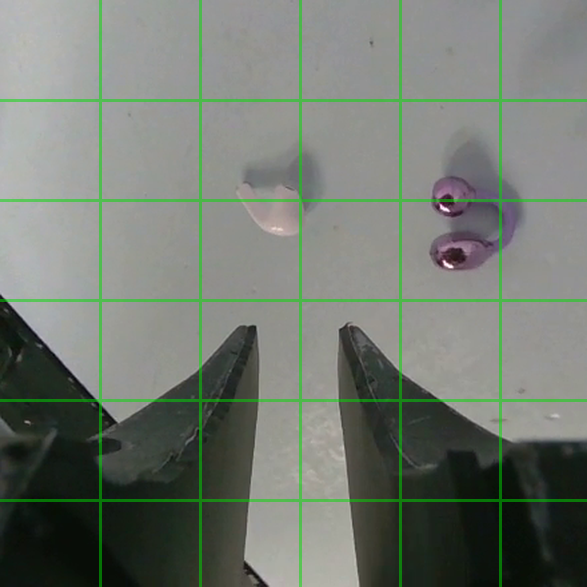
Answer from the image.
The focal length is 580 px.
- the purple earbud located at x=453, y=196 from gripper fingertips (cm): 6.7
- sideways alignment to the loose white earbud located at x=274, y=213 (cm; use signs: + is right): -1.0
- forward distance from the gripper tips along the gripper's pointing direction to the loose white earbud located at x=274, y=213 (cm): 7.0
